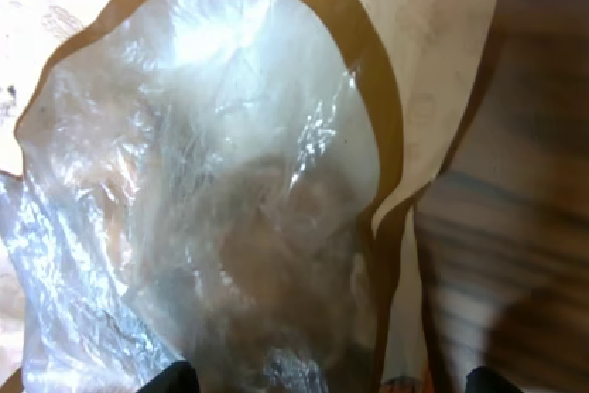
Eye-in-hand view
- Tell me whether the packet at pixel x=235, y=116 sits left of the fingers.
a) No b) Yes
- b)
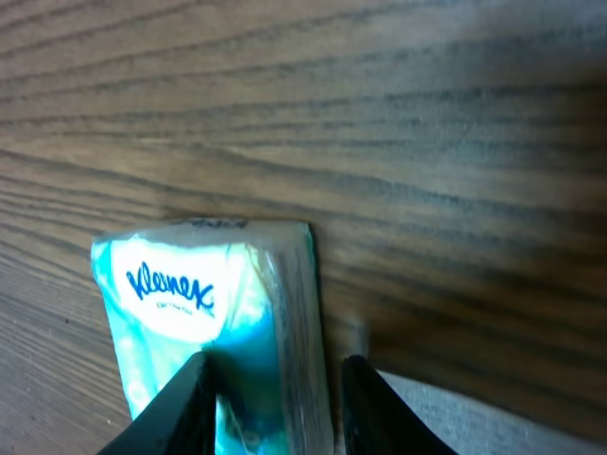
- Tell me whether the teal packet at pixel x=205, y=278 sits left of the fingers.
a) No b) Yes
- b)
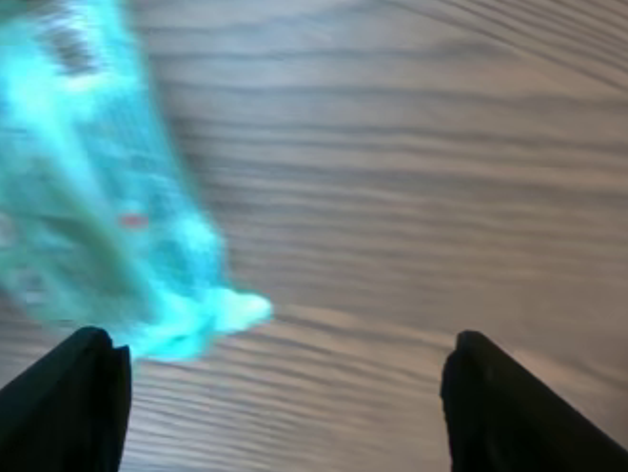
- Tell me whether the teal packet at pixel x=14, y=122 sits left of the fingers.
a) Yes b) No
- a)
